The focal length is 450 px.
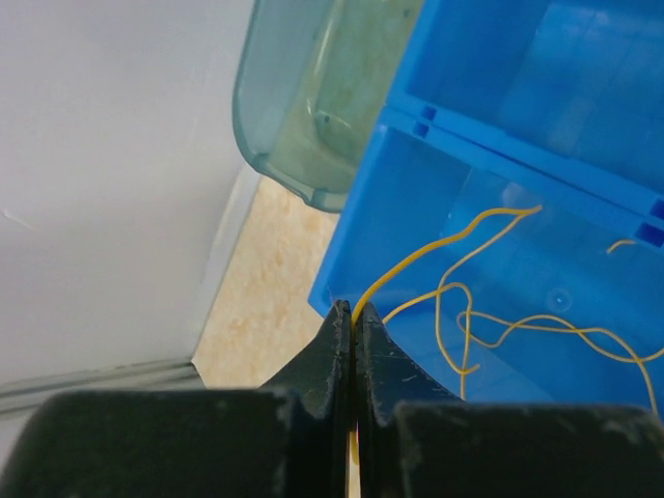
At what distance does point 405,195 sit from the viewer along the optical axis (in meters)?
0.33

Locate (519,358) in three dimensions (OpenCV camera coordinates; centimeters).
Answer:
(13.9, 8.1, 32.5)

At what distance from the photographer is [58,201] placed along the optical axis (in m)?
0.50

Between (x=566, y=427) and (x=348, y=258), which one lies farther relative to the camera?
(x=348, y=258)

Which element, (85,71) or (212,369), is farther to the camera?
(212,369)

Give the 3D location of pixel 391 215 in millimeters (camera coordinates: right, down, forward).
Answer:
(45, -25, 332)

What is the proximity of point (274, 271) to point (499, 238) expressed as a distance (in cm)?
30.1

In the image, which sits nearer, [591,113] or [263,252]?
[591,113]

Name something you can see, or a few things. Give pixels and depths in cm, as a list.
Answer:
- blue bin [395, 176]: 31.3 cm

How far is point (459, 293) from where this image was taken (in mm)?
364

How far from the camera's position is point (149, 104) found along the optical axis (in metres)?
0.49

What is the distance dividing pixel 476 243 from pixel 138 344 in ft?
1.79

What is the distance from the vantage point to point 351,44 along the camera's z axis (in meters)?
0.47

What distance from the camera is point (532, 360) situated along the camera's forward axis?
31.9 centimetres

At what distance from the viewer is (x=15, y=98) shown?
1.377 feet

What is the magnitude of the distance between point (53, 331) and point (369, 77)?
19.89 inches

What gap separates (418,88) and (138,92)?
1.078 ft

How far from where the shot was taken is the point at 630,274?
0.28 m
